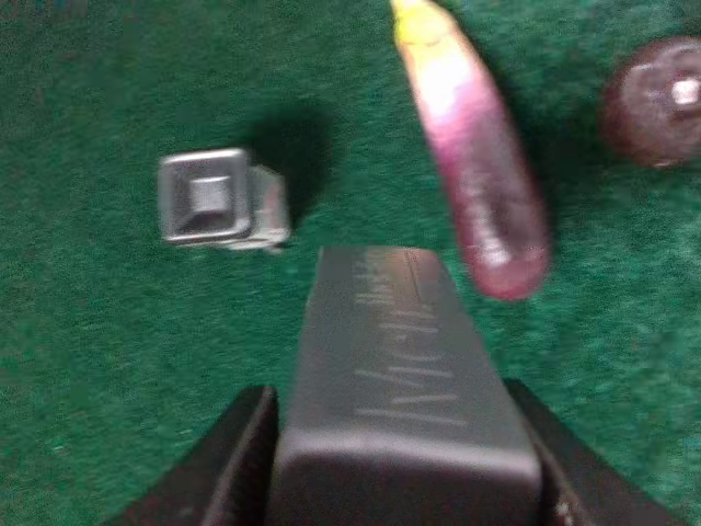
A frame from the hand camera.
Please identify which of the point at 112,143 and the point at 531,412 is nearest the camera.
point at 531,412
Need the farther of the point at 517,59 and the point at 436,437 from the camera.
point at 517,59
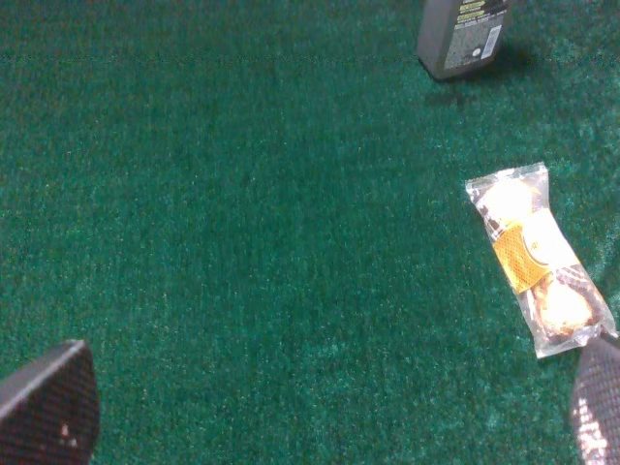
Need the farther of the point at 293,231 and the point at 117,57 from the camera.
point at 117,57
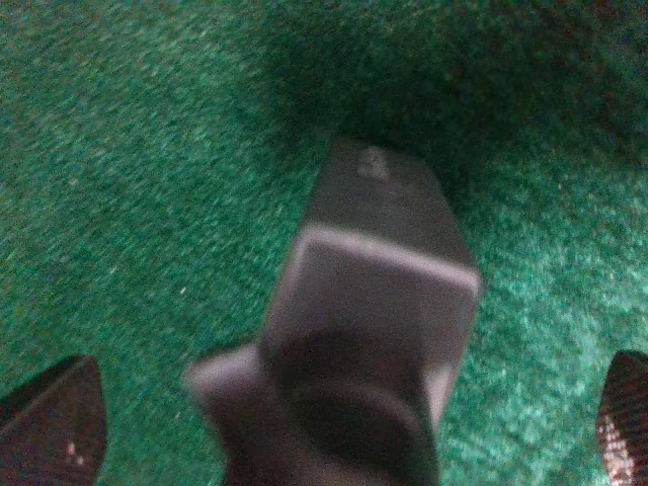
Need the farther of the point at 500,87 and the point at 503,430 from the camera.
point at 503,430
